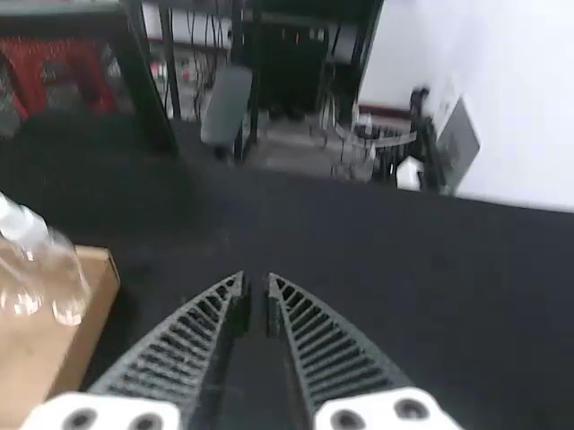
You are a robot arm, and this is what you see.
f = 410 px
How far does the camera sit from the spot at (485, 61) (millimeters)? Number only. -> 1078
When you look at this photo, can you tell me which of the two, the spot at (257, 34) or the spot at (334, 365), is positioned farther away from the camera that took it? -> spot at (257, 34)
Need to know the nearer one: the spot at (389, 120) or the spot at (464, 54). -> spot at (464, 54)
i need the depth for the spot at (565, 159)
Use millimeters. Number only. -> 689
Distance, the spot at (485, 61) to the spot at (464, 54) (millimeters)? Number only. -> 179
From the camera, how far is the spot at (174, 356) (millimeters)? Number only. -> 93
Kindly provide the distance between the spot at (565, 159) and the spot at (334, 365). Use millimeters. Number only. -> 771
